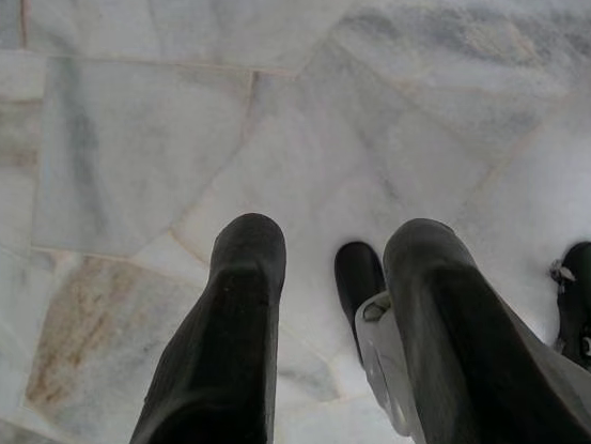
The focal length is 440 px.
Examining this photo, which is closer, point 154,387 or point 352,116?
point 154,387

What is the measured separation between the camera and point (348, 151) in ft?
2.02

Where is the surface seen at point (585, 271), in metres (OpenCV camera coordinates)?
(0.389, 0.066, 0.564)

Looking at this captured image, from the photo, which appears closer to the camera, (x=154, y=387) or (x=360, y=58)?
(x=154, y=387)

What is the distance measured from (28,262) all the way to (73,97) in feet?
0.86

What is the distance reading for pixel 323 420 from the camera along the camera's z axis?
0.63 m

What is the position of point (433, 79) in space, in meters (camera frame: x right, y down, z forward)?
(0.194, -0.200, 0.598)

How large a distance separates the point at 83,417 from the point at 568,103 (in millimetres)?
848

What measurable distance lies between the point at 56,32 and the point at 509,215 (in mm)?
725

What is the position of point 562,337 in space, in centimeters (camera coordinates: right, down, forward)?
(36.7, 15.9, 57.7)

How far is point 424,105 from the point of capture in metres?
0.60

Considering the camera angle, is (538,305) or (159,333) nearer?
(538,305)

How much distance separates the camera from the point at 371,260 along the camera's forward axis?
1.992 feet

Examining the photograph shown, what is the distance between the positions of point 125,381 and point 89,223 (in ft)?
0.81

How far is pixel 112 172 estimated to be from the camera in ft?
2.16

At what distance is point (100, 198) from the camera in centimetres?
66.2

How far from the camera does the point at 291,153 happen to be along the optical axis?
626mm

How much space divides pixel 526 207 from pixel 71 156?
67.3 cm

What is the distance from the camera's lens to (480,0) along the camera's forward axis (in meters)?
0.59

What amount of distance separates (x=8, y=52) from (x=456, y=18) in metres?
0.68

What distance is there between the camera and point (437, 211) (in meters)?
0.60
